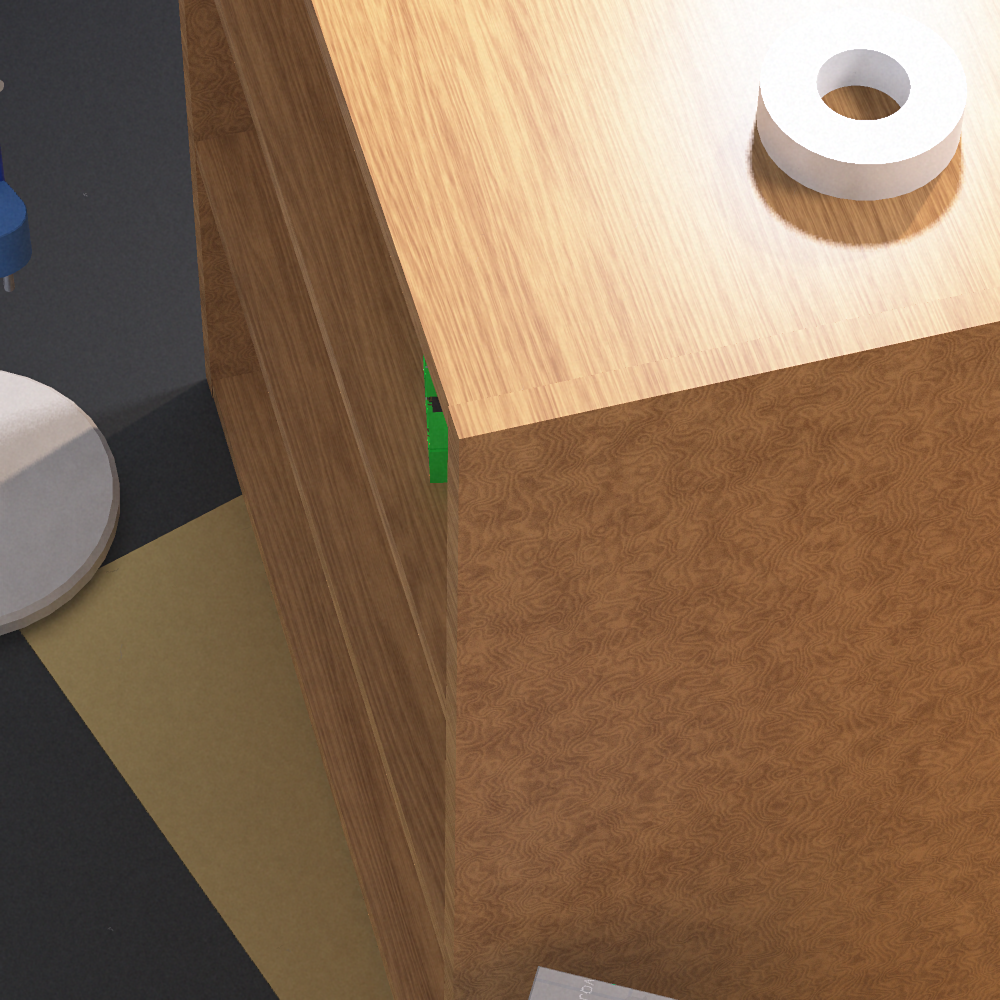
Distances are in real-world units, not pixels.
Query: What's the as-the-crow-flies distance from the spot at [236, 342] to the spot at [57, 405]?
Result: The distance separating the spot at [236, 342] and the spot at [57, 405] is roughly 0.3 feet.
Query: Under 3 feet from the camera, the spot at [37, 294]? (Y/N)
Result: N.
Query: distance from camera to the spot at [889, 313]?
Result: The spot at [889, 313] is at a depth of 4.5 feet.
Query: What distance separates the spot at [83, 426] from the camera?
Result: From where the picture was taken, the spot at [83, 426] is about 6.6 feet away.
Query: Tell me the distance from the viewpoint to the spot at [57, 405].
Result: From where the picture was taken, the spot at [57, 405] is about 6.6 feet away.
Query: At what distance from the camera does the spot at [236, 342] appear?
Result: The distance between the camera and the spot at [236, 342] comes out to 6.6 feet.
